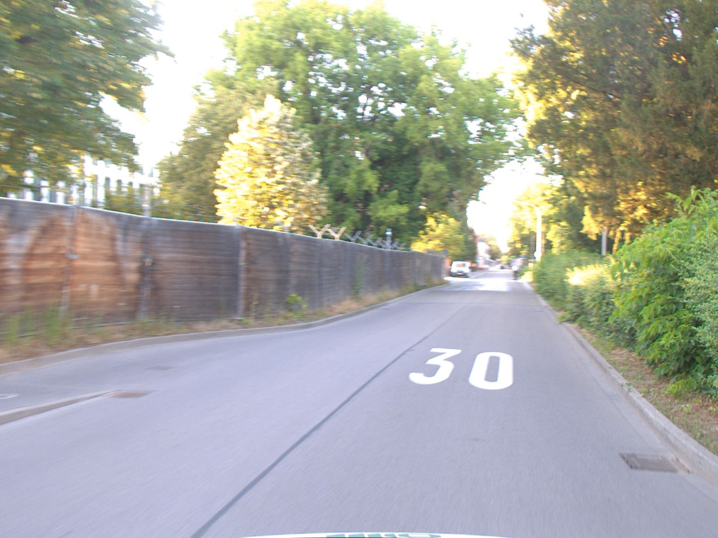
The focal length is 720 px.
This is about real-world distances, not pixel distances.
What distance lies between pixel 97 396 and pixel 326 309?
42.2 feet

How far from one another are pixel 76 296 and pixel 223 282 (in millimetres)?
4136

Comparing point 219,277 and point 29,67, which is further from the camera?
point 219,277

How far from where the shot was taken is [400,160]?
140 ft

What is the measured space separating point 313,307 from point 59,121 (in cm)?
992

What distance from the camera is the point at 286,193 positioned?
24.3 metres

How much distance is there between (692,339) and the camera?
875 cm

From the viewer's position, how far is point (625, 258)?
9923mm

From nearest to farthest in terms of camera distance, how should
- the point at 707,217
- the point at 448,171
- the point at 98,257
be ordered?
the point at 707,217
the point at 98,257
the point at 448,171

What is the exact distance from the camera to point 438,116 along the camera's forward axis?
4201 centimetres

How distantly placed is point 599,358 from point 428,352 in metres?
2.83

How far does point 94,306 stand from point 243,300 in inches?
167

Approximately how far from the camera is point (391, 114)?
136 ft

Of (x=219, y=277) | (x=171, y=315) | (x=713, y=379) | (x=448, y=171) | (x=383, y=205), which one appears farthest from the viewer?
(x=448, y=171)

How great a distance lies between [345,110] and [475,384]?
33806 mm

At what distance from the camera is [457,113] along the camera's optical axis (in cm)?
4072

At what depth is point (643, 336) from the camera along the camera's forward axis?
32.0 feet

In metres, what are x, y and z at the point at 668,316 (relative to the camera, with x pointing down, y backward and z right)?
(0.58, -9.35, 3.96)

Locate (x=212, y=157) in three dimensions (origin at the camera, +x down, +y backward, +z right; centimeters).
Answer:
(-420, -2837, -579)

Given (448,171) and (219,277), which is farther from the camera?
(448,171)

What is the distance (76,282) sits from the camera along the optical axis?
41.2 ft

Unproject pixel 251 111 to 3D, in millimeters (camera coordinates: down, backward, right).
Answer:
(-5893, -28310, -4244)
